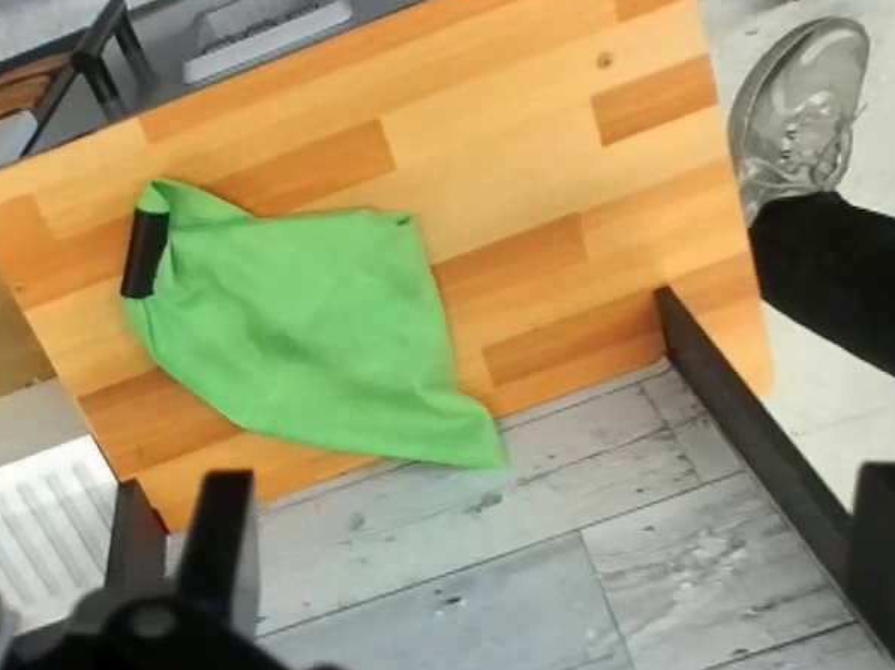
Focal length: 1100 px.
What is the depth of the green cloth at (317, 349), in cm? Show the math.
Physical size ≈ 12.5 cm
Opposite edges: (304, 443), (338, 211)
Size in pixels = √((338 - 304)² + (443 - 211)²) = 234 px
Distance = focal length × physical size / size in pixels = 1100 × 12.5 / 234 = 58.8 cm
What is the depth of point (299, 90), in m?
0.56
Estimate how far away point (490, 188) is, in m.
0.58
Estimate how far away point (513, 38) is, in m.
0.54
